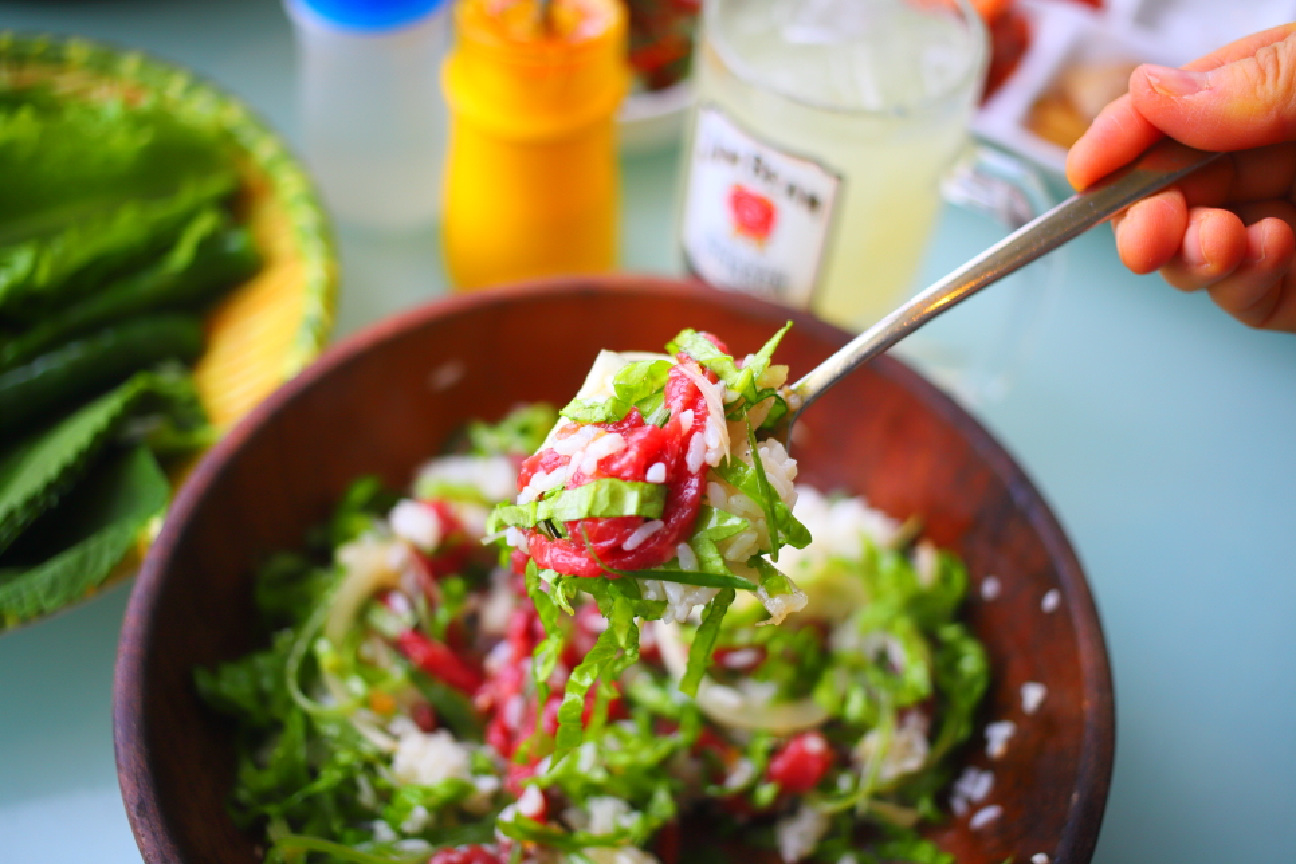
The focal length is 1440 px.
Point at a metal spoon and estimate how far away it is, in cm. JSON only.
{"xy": [1009, 255], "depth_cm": 34.0}
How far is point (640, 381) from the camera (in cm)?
32.4
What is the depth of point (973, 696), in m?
0.393
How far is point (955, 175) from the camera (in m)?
0.467
